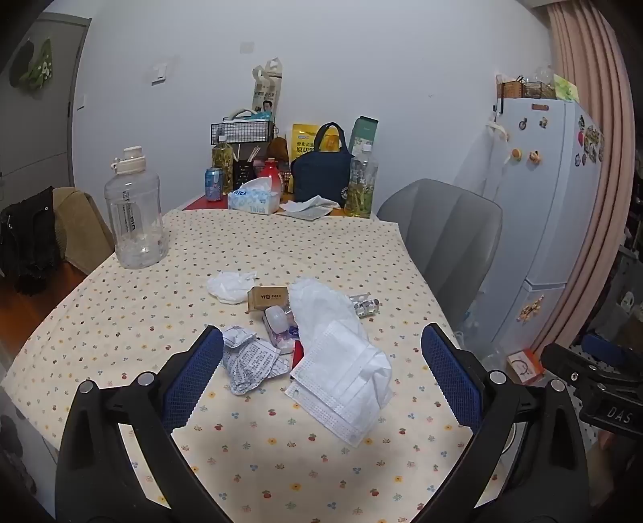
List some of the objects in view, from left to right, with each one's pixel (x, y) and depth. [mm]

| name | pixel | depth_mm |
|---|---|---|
| large clear plastic bottle | [132, 197] | 337 |
| blue drink can | [213, 176] | 753 |
| large clear plastic bottle | [222, 153] | 816 |
| crumpled white tissue | [229, 287] | 348 |
| black wire basket | [236, 129] | 879 |
| tissue packet | [255, 196] | 675 |
| small brown cardboard box | [259, 298] | 289 |
| crumpled white tissue | [264, 183] | 693 |
| yellow food pouch | [303, 135] | 883 |
| tissue packet | [312, 213] | 743 |
| crumpled white tissue | [317, 200] | 791 |
| dark blue handbag | [326, 175] | 786 |
| crumpled white tissue | [342, 380] | 211 |
| large clear plastic bottle | [363, 168] | 705 |
| gray chair | [451, 233] | 739 |

